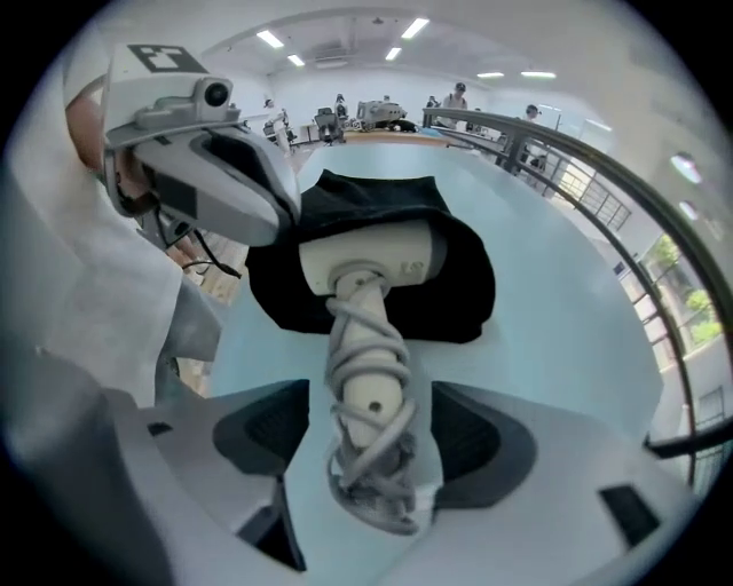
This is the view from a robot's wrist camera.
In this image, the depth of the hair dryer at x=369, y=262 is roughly 4.8 inches.
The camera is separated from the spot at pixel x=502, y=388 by 4.8 inches.
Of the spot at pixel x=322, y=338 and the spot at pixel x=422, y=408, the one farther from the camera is the spot at pixel x=322, y=338.
